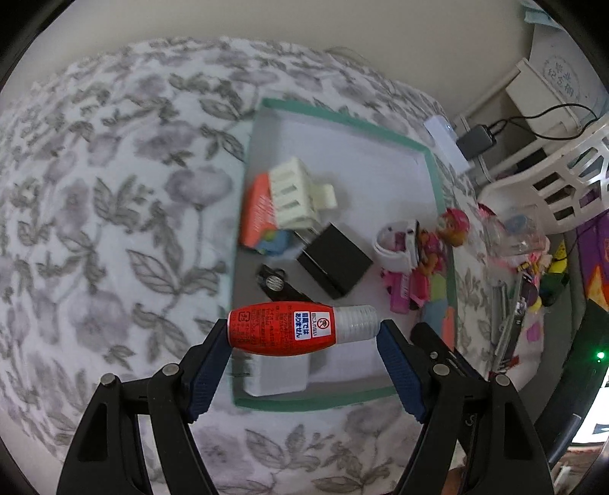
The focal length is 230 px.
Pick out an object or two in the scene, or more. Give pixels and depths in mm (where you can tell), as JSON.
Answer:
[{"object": "white charger", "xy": [276, 375], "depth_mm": 147}, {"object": "small red bottle", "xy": [282, 329], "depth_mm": 106}, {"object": "green-rimmed tray", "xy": [434, 168], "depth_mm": 255}, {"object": "white basket", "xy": [563, 183]}, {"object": "cream clip", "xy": [297, 194], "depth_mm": 164}, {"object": "black charger", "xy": [335, 261], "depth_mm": 184}]

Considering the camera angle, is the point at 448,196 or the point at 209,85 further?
the point at 448,196

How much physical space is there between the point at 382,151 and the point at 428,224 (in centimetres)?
11.1

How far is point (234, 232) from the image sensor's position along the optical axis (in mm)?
197

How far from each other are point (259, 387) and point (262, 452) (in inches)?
3.48

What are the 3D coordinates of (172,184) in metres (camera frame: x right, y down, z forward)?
(-0.124, -0.073, 0.189)

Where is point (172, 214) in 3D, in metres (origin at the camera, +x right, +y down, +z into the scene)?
(-0.117, -0.042, 0.184)

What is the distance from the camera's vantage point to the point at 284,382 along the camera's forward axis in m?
0.150

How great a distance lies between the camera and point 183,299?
17.3 centimetres

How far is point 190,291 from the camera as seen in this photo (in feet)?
0.578

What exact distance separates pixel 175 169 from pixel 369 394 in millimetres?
276

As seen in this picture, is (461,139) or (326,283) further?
(461,139)

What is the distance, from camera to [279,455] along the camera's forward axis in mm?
159

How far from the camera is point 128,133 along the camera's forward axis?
7.17 inches

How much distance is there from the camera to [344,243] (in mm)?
190

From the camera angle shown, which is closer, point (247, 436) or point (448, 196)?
point (247, 436)

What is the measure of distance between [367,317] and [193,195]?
180 mm

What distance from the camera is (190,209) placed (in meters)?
0.190
